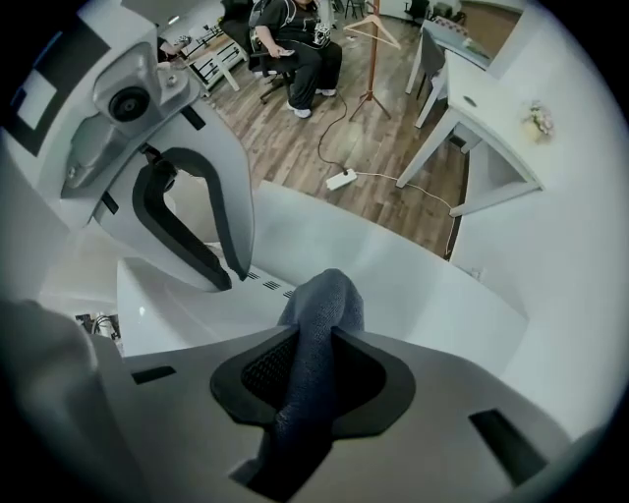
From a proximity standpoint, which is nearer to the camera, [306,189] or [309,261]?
[309,261]

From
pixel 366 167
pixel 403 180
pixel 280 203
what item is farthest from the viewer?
pixel 366 167

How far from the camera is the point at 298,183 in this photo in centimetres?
113.7

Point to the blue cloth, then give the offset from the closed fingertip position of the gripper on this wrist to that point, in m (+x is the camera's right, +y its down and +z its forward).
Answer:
(323, 309), offset (0.013, -0.011, 0.000)

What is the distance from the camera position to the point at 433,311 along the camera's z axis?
0.881 ft

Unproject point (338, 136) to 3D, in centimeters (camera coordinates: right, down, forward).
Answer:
(20.0, -103.0, 109.2)

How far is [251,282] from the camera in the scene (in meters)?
0.243

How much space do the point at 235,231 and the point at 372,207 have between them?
1100 mm

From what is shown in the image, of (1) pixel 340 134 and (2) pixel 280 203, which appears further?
(1) pixel 340 134

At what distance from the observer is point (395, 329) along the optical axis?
0.281 m

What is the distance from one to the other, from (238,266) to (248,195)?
49mm

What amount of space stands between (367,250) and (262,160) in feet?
4.564

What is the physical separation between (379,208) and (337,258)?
0.897 m

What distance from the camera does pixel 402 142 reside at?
99.2cm

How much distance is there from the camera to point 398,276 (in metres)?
0.285

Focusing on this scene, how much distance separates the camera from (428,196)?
3.111ft

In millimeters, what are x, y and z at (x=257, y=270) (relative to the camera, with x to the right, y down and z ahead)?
(-121, 36, 293)

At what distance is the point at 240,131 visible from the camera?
4.254ft
